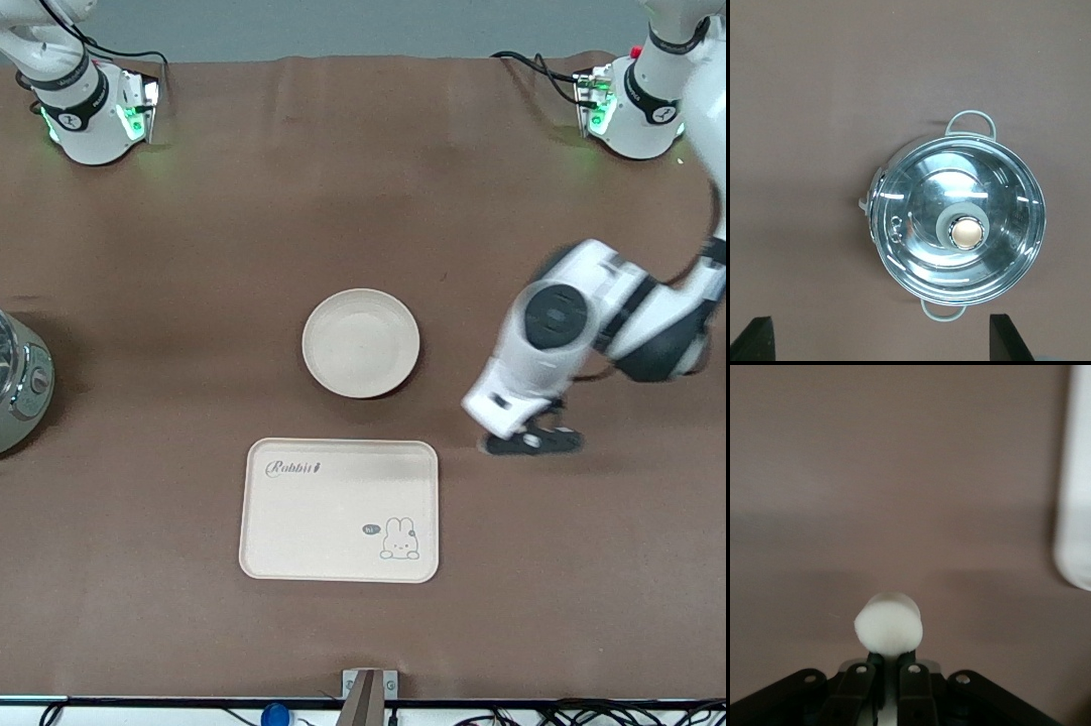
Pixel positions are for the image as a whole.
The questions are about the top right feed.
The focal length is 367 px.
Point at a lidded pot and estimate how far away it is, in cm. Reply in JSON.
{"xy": [956, 222], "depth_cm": 45.4}
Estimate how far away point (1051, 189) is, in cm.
63.7
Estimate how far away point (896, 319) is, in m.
0.658
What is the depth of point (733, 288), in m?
0.640
